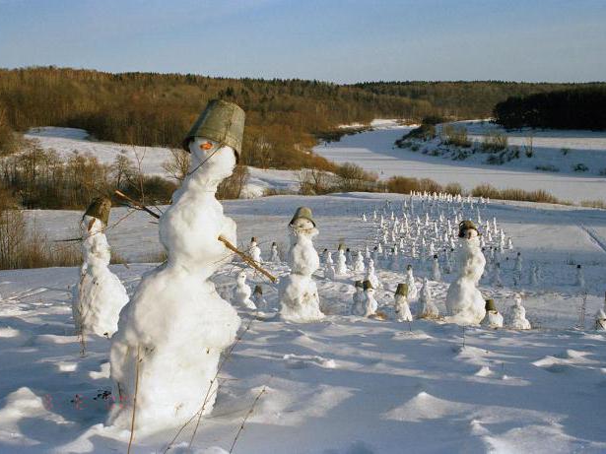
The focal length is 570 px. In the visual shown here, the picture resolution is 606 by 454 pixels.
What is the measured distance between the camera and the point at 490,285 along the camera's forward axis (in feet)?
42.9

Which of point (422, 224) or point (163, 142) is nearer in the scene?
point (422, 224)

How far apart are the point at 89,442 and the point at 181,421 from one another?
1.68 ft

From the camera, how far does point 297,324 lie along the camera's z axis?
6.33m

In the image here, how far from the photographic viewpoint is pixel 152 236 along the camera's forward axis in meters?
20.0

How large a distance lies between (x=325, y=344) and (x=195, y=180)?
245cm

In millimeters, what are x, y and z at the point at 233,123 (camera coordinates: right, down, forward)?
(-390, -577, 3190)

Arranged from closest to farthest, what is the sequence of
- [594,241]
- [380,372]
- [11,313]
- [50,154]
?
[380,372] → [11,313] → [594,241] → [50,154]

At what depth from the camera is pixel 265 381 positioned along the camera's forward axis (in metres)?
3.85

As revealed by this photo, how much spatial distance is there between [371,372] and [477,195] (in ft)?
88.2

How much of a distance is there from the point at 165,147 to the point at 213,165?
127 feet

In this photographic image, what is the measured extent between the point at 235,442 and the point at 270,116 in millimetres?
67062

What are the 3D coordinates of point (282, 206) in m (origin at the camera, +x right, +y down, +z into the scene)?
(-0.95, -0.96, 26.34)

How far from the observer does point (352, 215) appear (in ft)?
75.4

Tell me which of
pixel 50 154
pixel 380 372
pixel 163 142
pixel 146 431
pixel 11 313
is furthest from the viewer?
pixel 163 142

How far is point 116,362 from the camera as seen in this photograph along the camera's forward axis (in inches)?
125

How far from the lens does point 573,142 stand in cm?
4567

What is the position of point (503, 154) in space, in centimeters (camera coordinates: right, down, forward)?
(1636, -596, 4631)

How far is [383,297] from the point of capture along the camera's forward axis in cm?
1130

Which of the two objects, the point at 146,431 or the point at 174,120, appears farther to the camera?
the point at 174,120

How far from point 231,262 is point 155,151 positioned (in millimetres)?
36681

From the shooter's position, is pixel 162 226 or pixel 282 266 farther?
pixel 282 266

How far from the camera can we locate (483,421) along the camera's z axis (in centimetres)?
307
